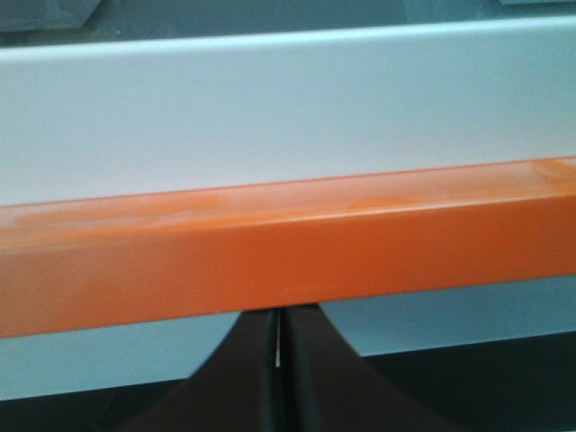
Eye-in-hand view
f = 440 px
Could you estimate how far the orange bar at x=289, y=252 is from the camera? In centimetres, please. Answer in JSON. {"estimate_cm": 9.8}
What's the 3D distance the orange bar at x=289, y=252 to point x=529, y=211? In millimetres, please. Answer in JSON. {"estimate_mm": 56}
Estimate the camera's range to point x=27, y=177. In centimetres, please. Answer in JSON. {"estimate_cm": 11.8}
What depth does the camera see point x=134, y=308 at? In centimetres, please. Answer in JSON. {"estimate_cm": 10.0}
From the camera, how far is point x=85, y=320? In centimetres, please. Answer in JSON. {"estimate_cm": 10.1}
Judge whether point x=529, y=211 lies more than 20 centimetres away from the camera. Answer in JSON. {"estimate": false}
